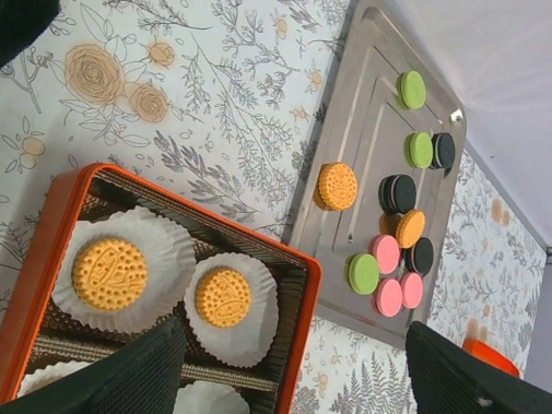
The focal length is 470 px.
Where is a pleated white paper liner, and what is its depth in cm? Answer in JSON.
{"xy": [151, 232], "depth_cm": 32.7}
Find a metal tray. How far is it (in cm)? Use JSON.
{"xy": [370, 125], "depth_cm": 52.0}
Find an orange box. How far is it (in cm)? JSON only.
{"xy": [73, 193], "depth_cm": 26.1}
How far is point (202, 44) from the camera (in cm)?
37.0
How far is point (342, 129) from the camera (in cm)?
48.8
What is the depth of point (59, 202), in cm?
26.9
